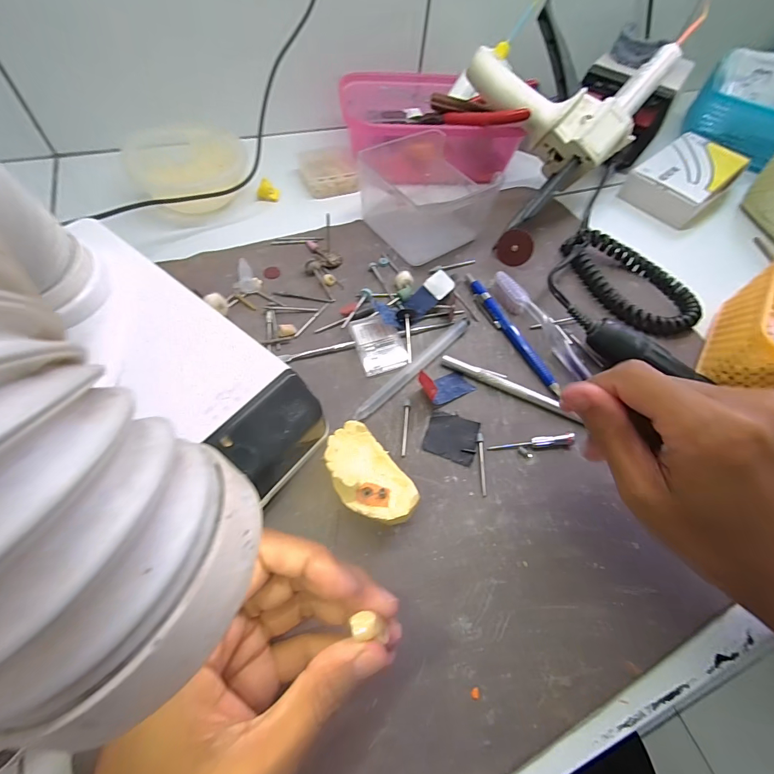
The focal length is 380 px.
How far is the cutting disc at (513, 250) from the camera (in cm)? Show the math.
Edges: (494, 248), (534, 248)
True span parallel to the image plane ≈ 3.7 cm
Span in pixels = 534 - 494 = 40 px
Depth = focal length * true span / span in pixels = 380 * 3.7 / 40 = 35.1 cm
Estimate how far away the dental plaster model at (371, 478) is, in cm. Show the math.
Edges: (330, 435), (403, 521)
True span parallel to the image plane ≈ 6.7 cm
Span in pixels = sqrt((403 - 330)^2 + (521 - 435)^2) = 113 px
Depth = focal length * true span / span in pixels = 380 * 6.7 / 113 = 22.5 cm
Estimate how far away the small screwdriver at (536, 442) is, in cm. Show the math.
Edges: (487, 449), (575, 439)
True span parallel to the image plane ≈ 6.0 cm
Span in pixels = sqrt((575 - 487)^2 + (449 - 439)^2) = 89 px
Depth = focal length * true span / span in pixels = 380 * 6.0 / 89 = 25.6 cm
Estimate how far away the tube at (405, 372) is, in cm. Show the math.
Edges: (355, 419), (469, 321)
True span parallel to the image plane ≈ 11.1 cm
Span in pixels = sqrt((469 - 355)^2 + (419 - 321)^2) = 150 px
Depth = focal length * true span / span in pixels = 380 * 11.1 / 150 = 28.1 cm
